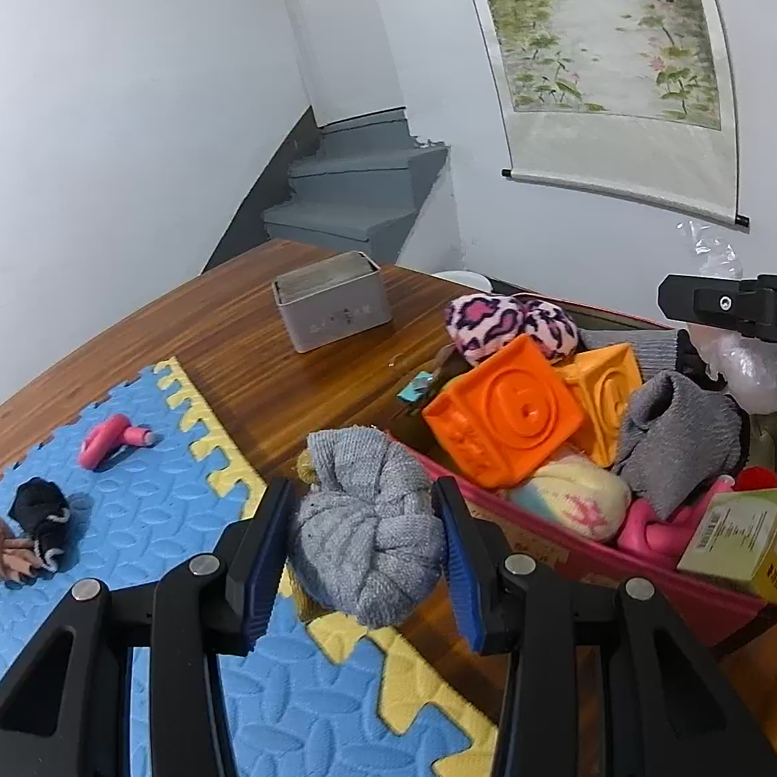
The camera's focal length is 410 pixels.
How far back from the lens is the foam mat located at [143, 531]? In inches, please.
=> 9.6 in
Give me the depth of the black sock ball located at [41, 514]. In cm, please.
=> 22.7 cm
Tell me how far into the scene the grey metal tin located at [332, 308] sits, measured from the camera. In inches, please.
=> 15.9 in
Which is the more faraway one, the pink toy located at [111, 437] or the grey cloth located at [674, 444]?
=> The pink toy
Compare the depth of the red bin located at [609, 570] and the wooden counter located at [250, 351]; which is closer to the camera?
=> The red bin
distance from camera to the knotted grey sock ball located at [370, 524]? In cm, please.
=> 9.4 cm
